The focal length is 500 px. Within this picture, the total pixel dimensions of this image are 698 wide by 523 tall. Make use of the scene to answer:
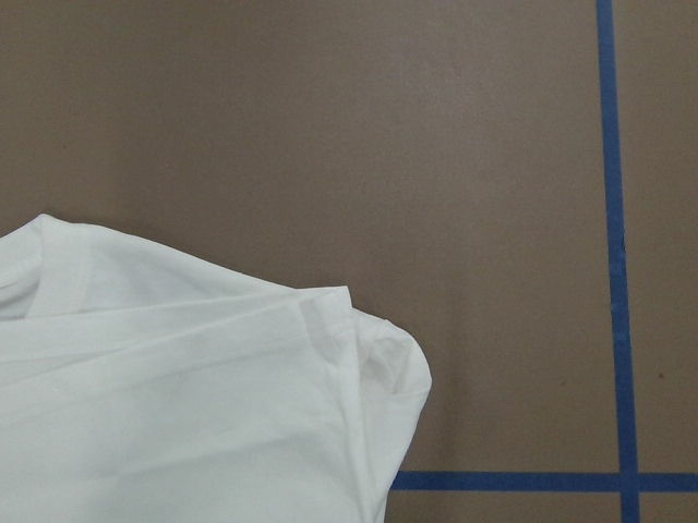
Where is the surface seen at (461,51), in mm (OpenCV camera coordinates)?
(68, -127, 307)

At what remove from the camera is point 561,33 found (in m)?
0.308

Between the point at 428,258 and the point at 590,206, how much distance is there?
100 millimetres

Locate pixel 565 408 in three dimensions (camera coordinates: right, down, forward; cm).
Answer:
(11.8, 8.1, 27.6)

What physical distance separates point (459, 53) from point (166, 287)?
0.729 ft

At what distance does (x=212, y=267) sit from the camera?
0.287m

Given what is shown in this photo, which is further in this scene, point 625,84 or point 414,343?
point 625,84

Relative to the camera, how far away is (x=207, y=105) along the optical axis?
302 millimetres

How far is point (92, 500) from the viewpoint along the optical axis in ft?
0.880

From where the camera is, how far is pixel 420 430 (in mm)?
275

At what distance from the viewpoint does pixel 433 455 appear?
0.273 m

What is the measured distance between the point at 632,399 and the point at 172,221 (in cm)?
27.6

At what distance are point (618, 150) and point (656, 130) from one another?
2.7cm

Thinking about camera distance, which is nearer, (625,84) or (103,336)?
(103,336)

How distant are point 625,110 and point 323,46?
186mm

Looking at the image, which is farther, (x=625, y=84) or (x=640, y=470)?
(x=625, y=84)

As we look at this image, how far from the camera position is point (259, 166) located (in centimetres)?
29.6

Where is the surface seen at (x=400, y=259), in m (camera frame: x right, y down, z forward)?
(0.029, 0.000, 0.288)

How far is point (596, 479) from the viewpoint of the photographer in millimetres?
271

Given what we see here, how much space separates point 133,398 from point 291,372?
0.088 meters

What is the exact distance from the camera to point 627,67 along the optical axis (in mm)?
305
